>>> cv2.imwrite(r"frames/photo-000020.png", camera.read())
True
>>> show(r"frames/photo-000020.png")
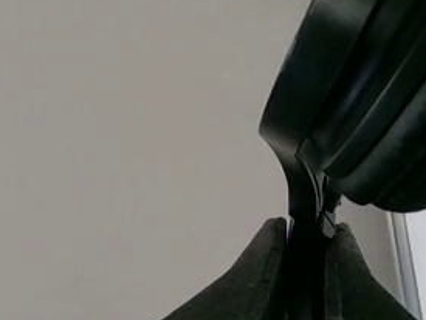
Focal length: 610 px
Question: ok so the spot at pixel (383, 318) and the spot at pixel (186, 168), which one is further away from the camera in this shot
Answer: The spot at pixel (186, 168).

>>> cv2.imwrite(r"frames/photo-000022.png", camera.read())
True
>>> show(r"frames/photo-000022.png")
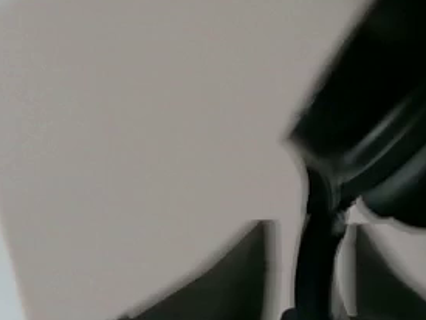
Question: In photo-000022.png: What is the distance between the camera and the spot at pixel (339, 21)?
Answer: 32.8 inches.

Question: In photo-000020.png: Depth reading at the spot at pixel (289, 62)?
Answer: 4.1 inches.

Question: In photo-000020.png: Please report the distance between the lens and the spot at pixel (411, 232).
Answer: 27.9 inches.

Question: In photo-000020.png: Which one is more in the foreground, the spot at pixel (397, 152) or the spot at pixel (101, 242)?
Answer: The spot at pixel (397, 152).

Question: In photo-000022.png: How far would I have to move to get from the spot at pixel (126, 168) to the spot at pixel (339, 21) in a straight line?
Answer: 13.8 inches.

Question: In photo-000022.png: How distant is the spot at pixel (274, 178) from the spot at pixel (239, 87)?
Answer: 5.2 inches.

